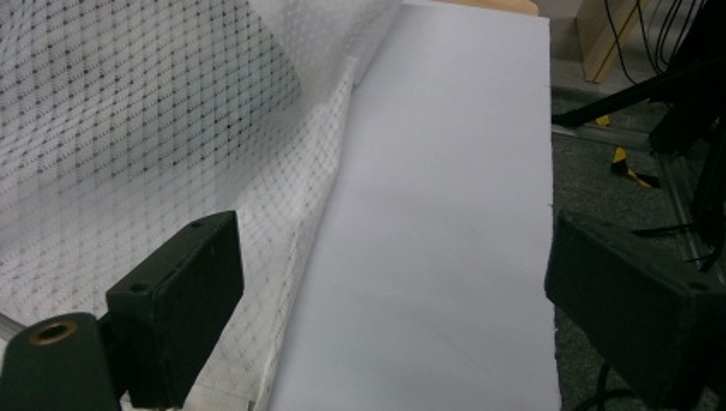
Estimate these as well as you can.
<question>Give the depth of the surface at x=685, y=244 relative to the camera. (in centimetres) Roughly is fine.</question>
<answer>Approximately 95 cm.</answer>
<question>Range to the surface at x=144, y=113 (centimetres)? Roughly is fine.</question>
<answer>Estimated at 19 cm.</answer>
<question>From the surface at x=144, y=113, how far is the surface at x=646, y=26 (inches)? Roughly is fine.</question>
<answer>64 in or so.</answer>
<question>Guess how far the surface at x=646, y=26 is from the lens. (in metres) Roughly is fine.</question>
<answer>Maybe 1.27 m.</answer>
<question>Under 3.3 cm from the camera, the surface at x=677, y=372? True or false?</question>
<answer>false</answer>
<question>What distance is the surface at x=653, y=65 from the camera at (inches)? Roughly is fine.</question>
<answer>That's 52 in.</answer>
